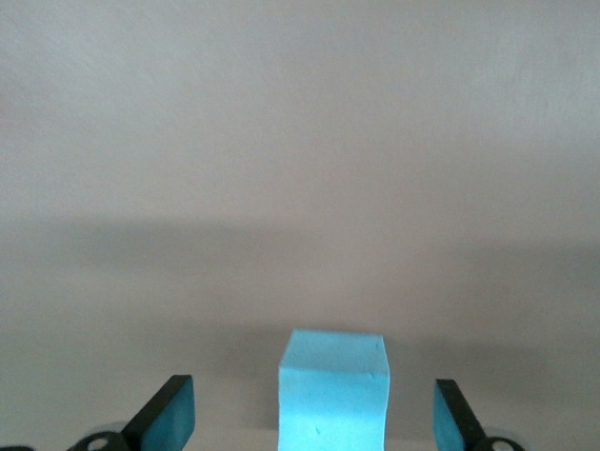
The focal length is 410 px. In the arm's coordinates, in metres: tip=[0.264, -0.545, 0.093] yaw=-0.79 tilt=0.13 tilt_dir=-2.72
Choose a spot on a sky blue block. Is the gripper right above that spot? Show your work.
Sky blue block: pixel (333, 403)
Spot straight below the gripper: (330, 311)
Error right in the picture ≈ 0.005 m
Error up in the picture ≈ -0.028 m
Picture right, in the arm's axes = (cos(yaw), sin(yaw)) = (cos(-0.79), sin(-0.79)) = (0.704, -0.710)
Picture up, in the arm's axes = (-sin(yaw), cos(yaw)) = (0.710, 0.704)
Move = error right × picture right + error up × picture up = 0.005 × (0.704, -0.710) + (-0.028) × (0.710, 0.704) = (-0.016, -0.023) m
Goal = tip + move = (0.264, -0.545) + (-0.016, -0.023) = (0.248, -0.568) m
Length of the move = √((-0.016)² + (-0.023)²) = 0.028 m
Lined up (within 0.02 m)? 0.028 ≥ 0.02, so no
